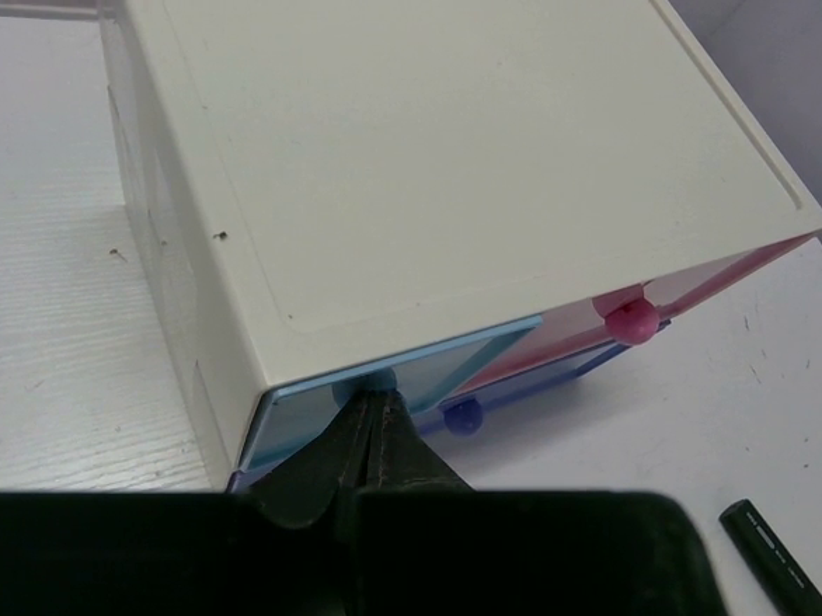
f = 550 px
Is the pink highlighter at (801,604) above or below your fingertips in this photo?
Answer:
below
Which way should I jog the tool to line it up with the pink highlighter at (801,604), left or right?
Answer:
right
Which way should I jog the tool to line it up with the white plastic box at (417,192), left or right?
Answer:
right
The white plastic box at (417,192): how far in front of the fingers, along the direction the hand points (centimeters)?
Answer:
4.4cm
